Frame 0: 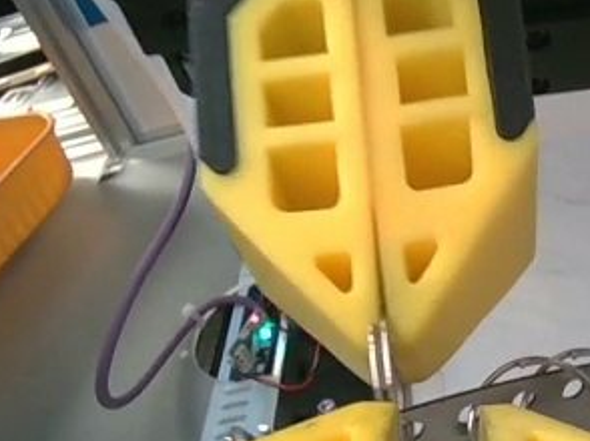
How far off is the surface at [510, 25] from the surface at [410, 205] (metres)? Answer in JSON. {"estimate_m": 0.032}
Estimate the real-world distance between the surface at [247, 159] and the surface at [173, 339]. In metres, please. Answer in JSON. {"estimate_m": 0.452}
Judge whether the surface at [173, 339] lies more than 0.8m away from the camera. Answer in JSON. {"estimate": false}
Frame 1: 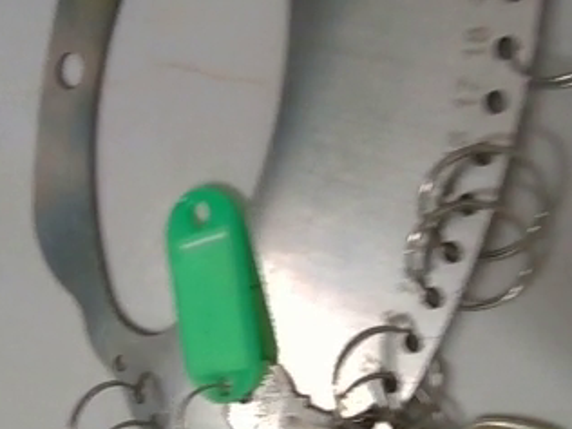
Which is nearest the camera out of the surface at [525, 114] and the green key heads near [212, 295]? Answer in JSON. {"estimate": "surface at [525, 114]"}
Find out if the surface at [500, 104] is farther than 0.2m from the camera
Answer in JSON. {"estimate": false}
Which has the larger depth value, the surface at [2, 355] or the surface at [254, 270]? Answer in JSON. {"estimate": "surface at [2, 355]"}
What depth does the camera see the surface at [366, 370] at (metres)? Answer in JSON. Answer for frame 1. {"estimate_m": 0.146}
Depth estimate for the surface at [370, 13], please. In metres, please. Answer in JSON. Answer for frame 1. {"estimate_m": 0.144}
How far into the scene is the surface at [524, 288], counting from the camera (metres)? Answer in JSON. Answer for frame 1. {"estimate_m": 0.131}
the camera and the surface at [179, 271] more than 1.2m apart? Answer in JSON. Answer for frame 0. {"estimate": false}
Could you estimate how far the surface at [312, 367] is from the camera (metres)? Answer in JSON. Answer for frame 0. {"estimate_m": 0.488}
